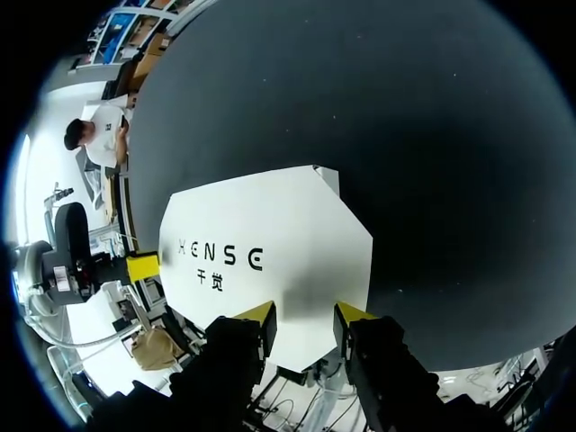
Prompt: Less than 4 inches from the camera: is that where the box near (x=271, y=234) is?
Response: No.

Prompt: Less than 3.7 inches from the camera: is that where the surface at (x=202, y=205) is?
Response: No.

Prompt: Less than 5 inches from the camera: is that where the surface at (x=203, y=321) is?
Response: No.

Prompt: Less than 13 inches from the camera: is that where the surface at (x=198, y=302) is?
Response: Yes.

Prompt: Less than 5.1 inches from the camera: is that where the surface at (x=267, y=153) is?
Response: No.

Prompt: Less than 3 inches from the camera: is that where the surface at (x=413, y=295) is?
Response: No.

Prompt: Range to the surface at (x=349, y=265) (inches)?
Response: Maybe 4.5 inches.

